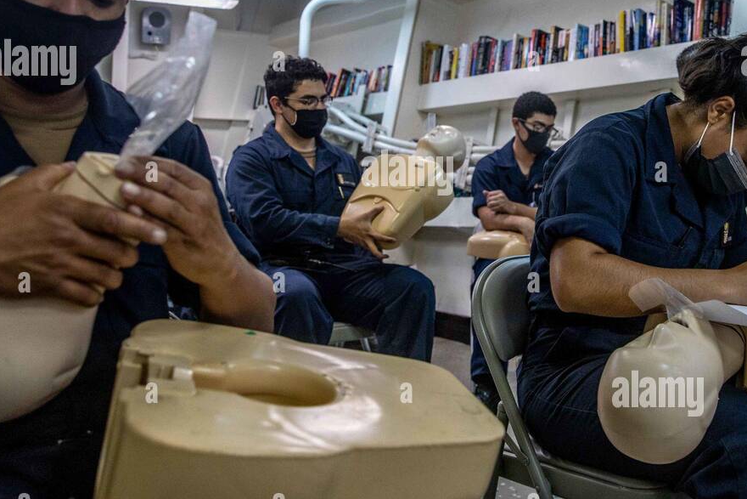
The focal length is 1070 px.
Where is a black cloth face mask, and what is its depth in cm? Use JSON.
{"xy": [44, 35], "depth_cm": 140.9}
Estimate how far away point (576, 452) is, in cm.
170.0
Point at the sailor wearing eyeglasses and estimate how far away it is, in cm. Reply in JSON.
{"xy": [511, 198], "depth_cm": 319.5}
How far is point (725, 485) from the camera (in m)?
1.588
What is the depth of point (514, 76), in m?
3.937
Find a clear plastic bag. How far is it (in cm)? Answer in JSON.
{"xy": [171, 87], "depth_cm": 136.0}
